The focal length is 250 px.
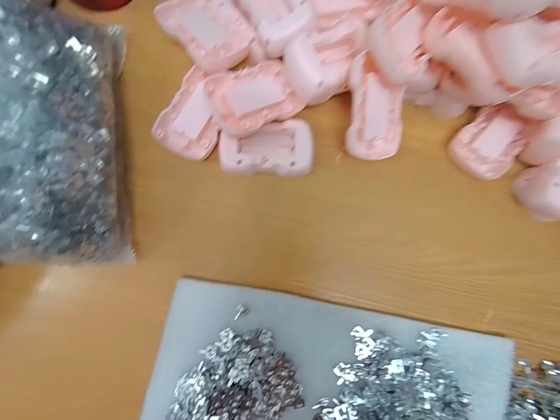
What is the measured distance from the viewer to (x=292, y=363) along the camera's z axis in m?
0.211

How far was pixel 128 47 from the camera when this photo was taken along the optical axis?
0.244m

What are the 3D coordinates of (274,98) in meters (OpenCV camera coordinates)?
(-0.005, -0.102, 0.229)

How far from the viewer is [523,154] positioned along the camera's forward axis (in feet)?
0.810

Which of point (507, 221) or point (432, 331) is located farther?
point (507, 221)

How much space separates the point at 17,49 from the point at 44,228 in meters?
0.123

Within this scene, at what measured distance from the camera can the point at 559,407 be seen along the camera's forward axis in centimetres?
22.2

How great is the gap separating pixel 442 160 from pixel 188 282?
270 mm

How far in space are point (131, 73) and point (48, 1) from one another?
105mm

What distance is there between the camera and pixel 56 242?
171 millimetres

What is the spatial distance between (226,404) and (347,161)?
238mm

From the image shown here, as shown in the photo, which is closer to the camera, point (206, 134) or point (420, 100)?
point (206, 134)

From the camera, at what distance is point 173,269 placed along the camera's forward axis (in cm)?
22.3

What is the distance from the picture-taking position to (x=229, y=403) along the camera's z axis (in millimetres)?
203

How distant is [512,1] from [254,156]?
20.8cm

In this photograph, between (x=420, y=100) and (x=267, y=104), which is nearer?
(x=267, y=104)

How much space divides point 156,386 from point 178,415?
2.8cm

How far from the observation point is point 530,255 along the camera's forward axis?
25.5 centimetres

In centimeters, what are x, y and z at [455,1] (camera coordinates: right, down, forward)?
(13.3, -15.8, 18.8)

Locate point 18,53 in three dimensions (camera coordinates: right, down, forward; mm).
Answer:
(-176, -105, 168)

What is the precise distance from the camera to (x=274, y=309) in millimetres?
219
